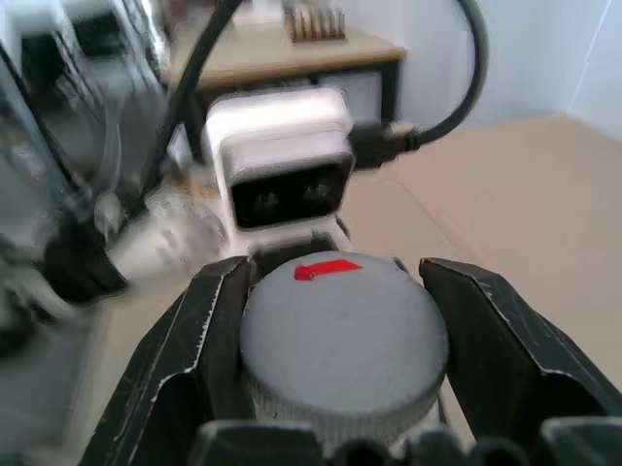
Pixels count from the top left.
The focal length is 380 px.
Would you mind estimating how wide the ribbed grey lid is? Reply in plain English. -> Maybe 45 millimetres.
